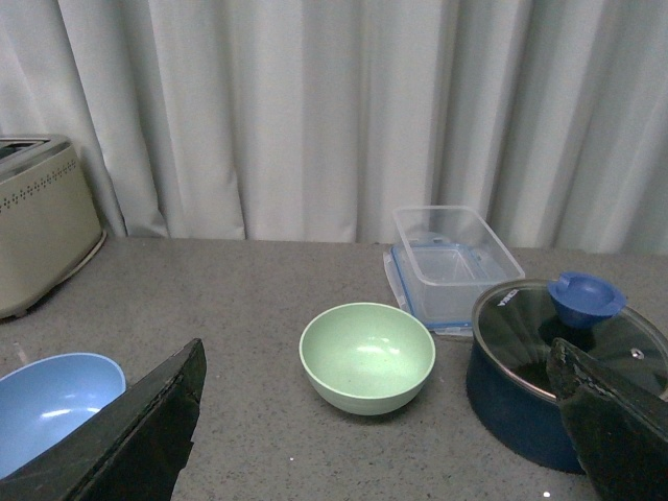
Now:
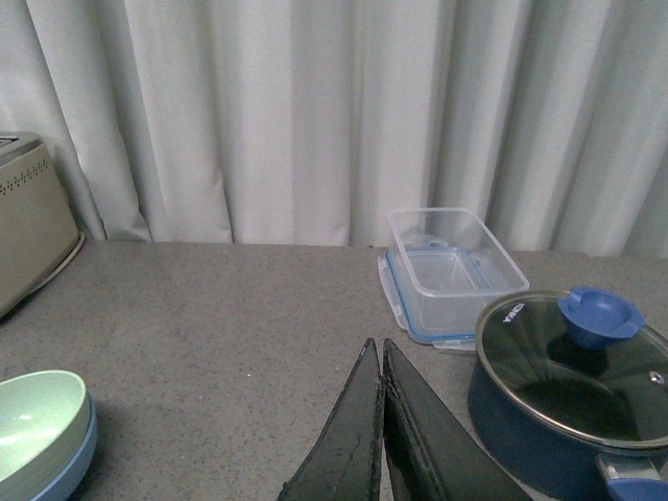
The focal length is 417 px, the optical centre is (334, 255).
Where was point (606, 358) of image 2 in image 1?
[593, 337]
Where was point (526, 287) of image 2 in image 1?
[522, 276]
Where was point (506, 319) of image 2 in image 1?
[501, 303]
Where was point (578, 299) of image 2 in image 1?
[567, 283]
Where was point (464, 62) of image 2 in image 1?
[466, 68]
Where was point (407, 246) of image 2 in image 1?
[412, 243]
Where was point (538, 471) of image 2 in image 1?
[528, 440]
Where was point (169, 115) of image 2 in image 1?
[189, 118]
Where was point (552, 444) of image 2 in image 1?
[541, 413]
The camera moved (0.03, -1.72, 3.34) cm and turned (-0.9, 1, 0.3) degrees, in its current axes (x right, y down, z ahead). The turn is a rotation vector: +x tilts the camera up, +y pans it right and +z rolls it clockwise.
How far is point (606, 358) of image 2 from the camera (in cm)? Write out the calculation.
Same point in image 1: (593, 337)
Lens distortion: small
Corrected for the turn = (593, 337) rotated by (0.9, -1, -0.3) degrees = (583, 328)
Disparity in y = 328 - 358 = -30 px
Pixels from centre = 328 - 255 = 73 px
Depth = (focal length * move down - pixels from centre * move ahead) / disparity = (417 * (-1.72) - 73 * 3.34) / (-30) = (-717.24 - 243.82) / (-30) = -961.06 / (-30) = 32.0 cm
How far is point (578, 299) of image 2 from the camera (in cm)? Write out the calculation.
Same point in image 1: (567, 283)
Lens distortion: small
Corrected for the turn = (567, 283) rotated by (0.9, -1, -0.3) degrees = (557, 275)
Disparity in y = 275 - 299 = -24 px
Pixels from centre = 275 - 255 = 20 px
Depth = (focal length * move down - pixels from centre * move ahead) / disparity = (417 * (-1.72) - 20 * 3.34) / (-24) = (-717.24 - 66.8) / (-24) = -784.04 / (-24) = 32.7 cm
